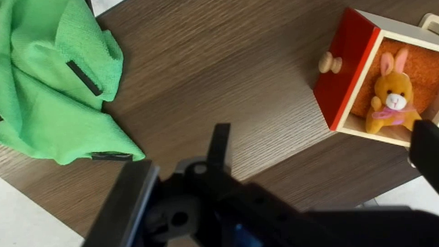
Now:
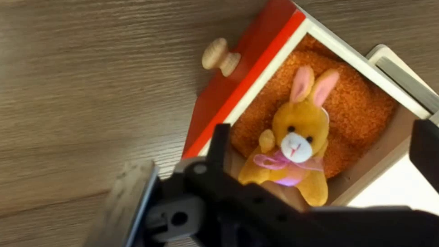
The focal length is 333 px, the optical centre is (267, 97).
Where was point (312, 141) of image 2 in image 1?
[404, 95]
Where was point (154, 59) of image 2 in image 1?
[281, 76]
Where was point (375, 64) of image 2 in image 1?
[427, 29]
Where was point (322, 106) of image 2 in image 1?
[403, 71]
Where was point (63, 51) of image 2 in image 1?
[229, 90]
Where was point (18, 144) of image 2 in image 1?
hidden
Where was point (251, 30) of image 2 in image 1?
[339, 39]
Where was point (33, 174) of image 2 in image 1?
hidden
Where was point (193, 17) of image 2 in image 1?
[299, 42]
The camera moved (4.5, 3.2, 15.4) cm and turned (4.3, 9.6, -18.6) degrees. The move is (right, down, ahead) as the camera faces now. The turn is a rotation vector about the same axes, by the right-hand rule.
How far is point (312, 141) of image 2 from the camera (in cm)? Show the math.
Same point in image 1: (404, 95)
Lens distortion: small
Corrected for the turn = (404, 95) rotated by (-4.3, -9.6, 18.6) degrees = (334, 152)
Shift in x = 334 - 312 = 22 px
Pixels from centre = 334 - 267 = 67 px
Depth = (focal length * move right - pixels from centre * move ahead) / shift = (333 * 4.5 - 67 * 15.4) / 22 = (1498.5 - 1031.8) / 22 = 466.7 / 22 = 21.2 cm
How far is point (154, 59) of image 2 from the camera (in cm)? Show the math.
Same point in image 1: (281, 76)
Lens distortion: small
Corrected for the turn = (281, 76) rotated by (-4.3, -9.6, 18.6) degrees = (228, 97)
Shift in x = 228 - 154 = 74 px
Pixels from centre = 228 - 267 = -39 px
Depth = (focal length * move right - pixels from centre * move ahead) / shift = (333 * 4.5 - (-39) * 15.4) / 74 = (1498.5 - (-600.6)) / 74 = 2099.1 / 74 = 28.4 cm
